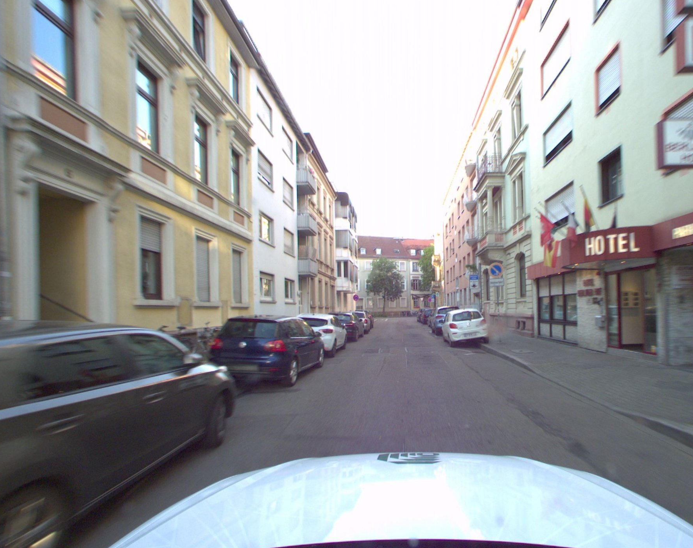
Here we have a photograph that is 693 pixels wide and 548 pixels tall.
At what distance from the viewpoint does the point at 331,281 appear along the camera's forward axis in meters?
33.7

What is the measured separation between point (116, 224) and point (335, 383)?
5827 millimetres

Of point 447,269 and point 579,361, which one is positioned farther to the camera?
point 447,269

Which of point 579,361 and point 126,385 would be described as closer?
point 126,385

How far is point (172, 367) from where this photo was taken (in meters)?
4.16

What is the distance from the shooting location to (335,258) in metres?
36.9

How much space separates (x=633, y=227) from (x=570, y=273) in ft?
13.1

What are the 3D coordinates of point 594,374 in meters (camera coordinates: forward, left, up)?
(7.18, -5.25, -2.07)

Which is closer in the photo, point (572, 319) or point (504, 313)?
point (572, 319)

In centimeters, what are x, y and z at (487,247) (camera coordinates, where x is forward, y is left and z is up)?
(1964, -767, 141)

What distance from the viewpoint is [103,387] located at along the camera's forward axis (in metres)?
3.06

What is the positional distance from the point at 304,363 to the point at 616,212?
8.05m

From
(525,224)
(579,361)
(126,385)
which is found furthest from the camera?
(525,224)

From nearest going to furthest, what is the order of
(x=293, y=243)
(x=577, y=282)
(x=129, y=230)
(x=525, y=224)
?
(x=129, y=230) < (x=577, y=282) < (x=525, y=224) < (x=293, y=243)

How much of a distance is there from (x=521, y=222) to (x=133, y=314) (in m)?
15.4

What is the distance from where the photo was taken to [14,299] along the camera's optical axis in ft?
22.3

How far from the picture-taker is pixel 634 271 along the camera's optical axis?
9.79 meters

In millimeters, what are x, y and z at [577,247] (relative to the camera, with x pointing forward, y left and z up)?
(8632, -5667, 667)

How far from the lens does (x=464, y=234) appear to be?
3330 centimetres

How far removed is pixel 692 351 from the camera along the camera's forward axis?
721 centimetres

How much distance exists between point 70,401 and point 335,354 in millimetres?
10684

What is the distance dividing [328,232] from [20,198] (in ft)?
86.9

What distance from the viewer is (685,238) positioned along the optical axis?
6599mm
